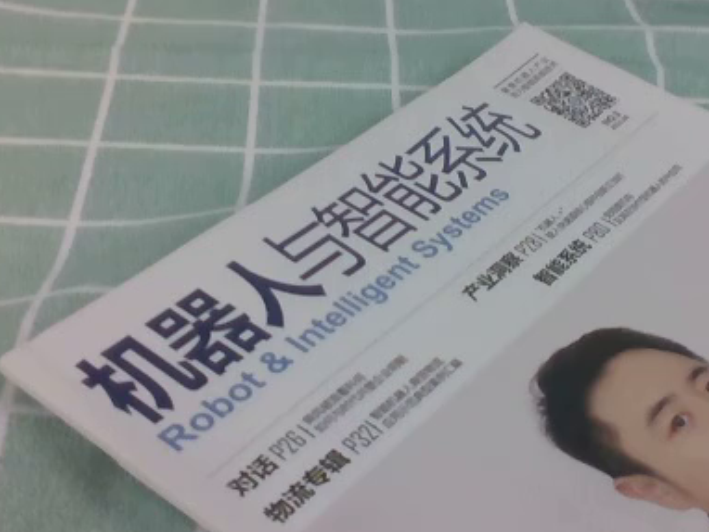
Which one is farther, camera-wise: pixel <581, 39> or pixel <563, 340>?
pixel <581, 39>

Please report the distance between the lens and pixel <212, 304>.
28.7 centimeters

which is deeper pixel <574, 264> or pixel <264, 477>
pixel <574, 264>

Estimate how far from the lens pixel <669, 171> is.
33.8 centimeters

